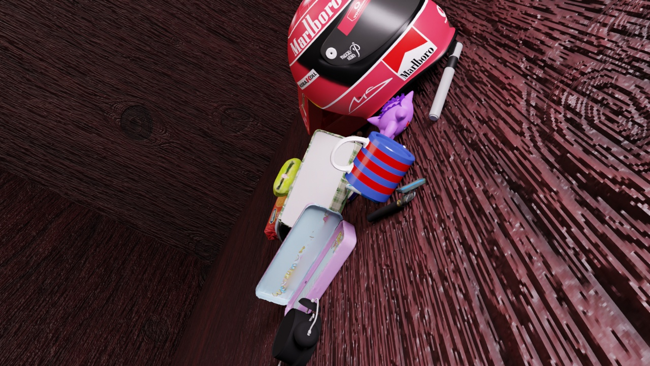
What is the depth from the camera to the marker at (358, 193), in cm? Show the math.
Edges: (346, 184), (376, 203)
True size across the line of sight ≈ 6.1 cm
Apparent size = sqrt((376 - 346)^2 + (203 - 184)^2) = 36 px
Focal length ≈ 470 px
Depth = focal length * true size / apparent size = 470 * 6.1 / 36 = 79.6 cm
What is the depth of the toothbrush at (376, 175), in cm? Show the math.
Edges: (352, 164), (392, 193)
True size across the line of sight ≈ 8.5 cm
Apparent size = sqrt((392 - 352)^2 + (193 - 164)^2) = 49 px
Depth = focal length * true size / apparent size = 470 * 8.5 / 49 = 81.5 cm
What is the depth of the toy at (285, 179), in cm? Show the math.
Edges: (294, 158), (277, 196)
True size across the line of sight ≈ 9.2 cm
Apparent size = sqrt((294 - 277)^2 + (196 - 158)^2) = 42 px
Depth = focal length * true size / apparent size = 470 * 9.2 / 42 = 103.0 cm
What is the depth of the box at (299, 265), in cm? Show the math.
Edges: (338, 212), (278, 304)
True size across the line of sight ≈ 18.7 cm
Apparent size = sqrt((338 - 278)^2 + (304 - 212)^2) = 110 px
Depth = focal length * true size / apparent size = 470 * 18.7 / 110 = 79.9 cm
